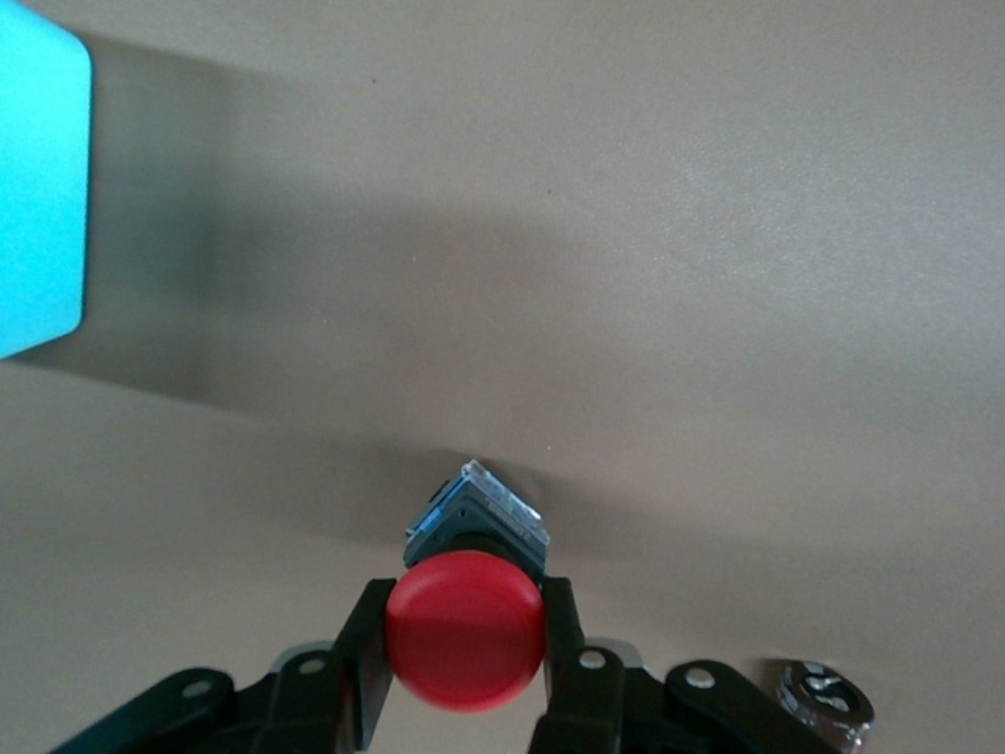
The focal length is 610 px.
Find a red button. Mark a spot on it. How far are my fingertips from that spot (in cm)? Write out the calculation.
Where the fingertips would meet: at (469, 614), depth ≈ 16.4 cm
Red button: at (465, 613), depth ≈ 13.8 cm
Ahead = object depth - fingertip depth = 13.8 - 16.4 = -2.6 cm
Right of the fingertips ≈ 0.1 cm
Down from the fingertips ≈ -1.0 cm
Distance = sqrt(ahead^2 + right^2 + down^2) = sqrt((-2.6)^2 + 0.1^2 + (-1.0)^2) = 2.8 cm
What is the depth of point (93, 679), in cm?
24.5
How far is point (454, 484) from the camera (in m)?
0.199
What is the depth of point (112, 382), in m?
0.212
